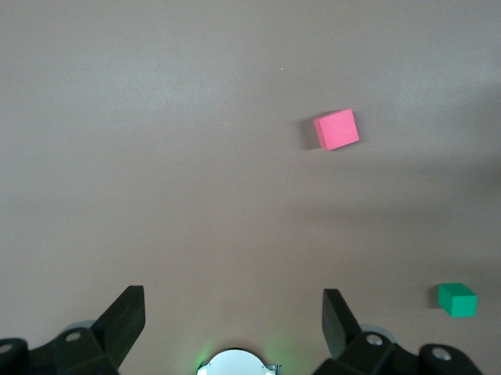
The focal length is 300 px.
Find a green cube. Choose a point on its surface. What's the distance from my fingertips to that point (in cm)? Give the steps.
Where the fingertips would meet: pixel (233, 305), depth ≈ 16.4 cm
Green cube: pixel (456, 298), depth ≈ 62.0 cm
Ahead = object depth - fingertip depth = 62.0 - 16.4 = 45.6 cm
Right of the fingertips ≈ 43.1 cm
Down from the fingertips ≈ 16.1 cm
Total distance = √(ahead² + right² + down²) = √(45.6² + 43.1² + 16.1²) = 64.8 cm
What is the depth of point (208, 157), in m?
0.618
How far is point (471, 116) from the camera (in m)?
0.584
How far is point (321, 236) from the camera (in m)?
0.650
